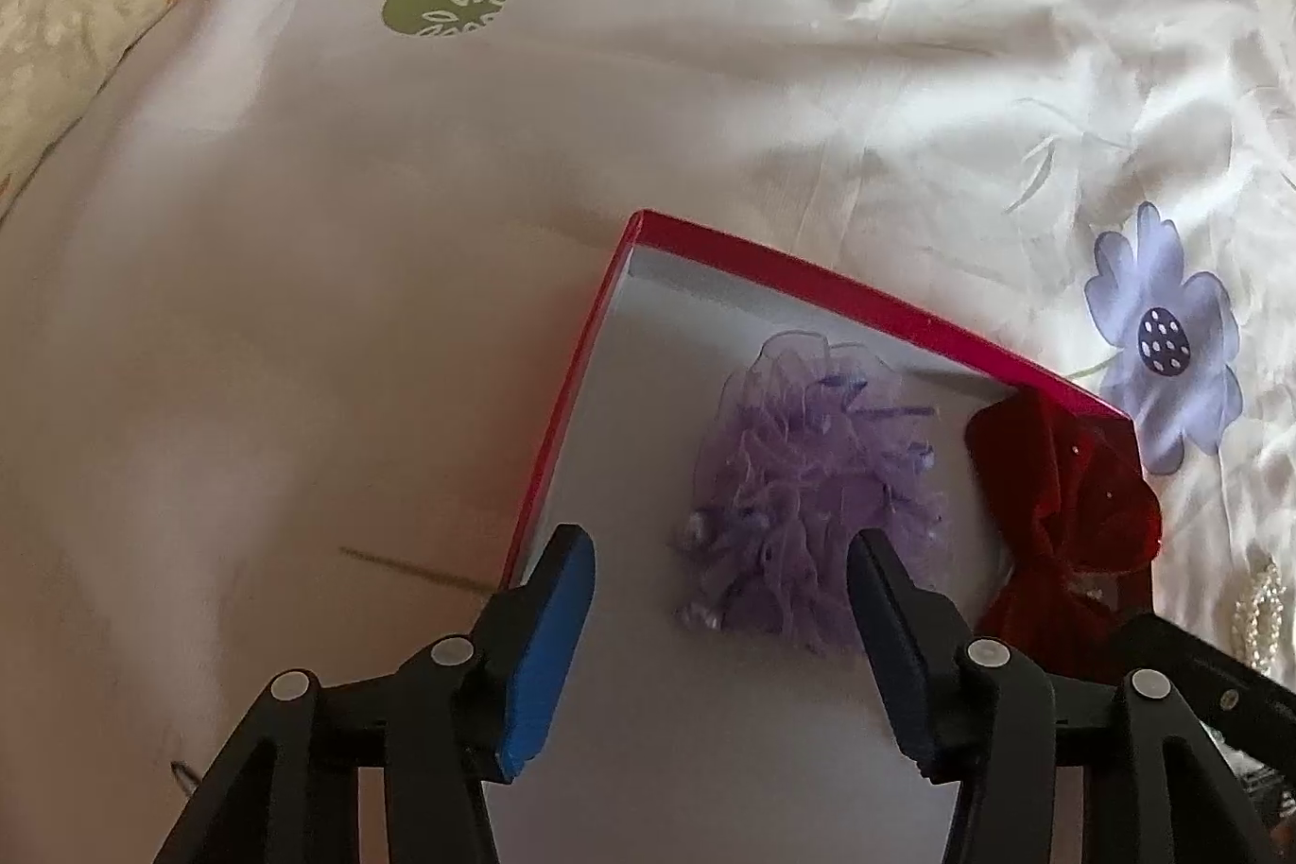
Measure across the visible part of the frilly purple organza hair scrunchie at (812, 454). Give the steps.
Actual size ≈ 6.9 cm
Edge pixels: (695, 468), (943, 519)
Size in pixels = √((943 − 695)² + (519 − 468)²) = 253 px
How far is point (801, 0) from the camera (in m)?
0.218
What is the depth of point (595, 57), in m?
0.190
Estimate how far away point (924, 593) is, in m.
0.091
